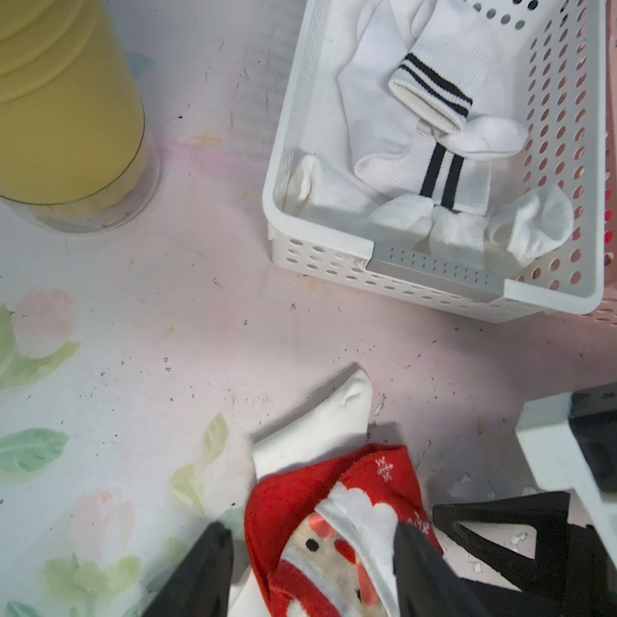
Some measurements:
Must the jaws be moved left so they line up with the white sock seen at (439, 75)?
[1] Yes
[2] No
[2] No
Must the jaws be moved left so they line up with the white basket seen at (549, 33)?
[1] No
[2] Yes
[1] No
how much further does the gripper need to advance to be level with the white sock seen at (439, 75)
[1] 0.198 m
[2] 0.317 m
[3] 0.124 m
[2] 0.317 m
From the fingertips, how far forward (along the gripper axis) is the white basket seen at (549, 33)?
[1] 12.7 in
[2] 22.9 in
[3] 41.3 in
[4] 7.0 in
[1] 12.7 in
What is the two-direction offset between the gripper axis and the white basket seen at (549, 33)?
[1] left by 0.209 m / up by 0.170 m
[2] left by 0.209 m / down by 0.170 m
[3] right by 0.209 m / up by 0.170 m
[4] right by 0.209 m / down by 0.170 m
[3] right by 0.209 m / up by 0.170 m
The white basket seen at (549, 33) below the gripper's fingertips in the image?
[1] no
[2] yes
[1] no
